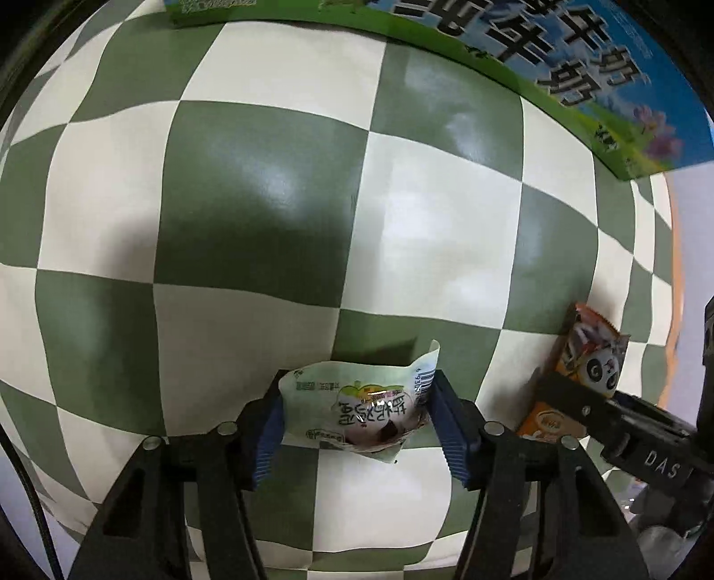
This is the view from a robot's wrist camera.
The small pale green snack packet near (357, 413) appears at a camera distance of 10.0 cm.
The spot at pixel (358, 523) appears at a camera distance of 12.5 cm.
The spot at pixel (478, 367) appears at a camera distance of 11.6 cm.
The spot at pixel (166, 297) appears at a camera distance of 8.6 cm.
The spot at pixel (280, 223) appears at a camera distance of 9.1 cm.
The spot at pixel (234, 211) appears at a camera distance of 8.6 cm.
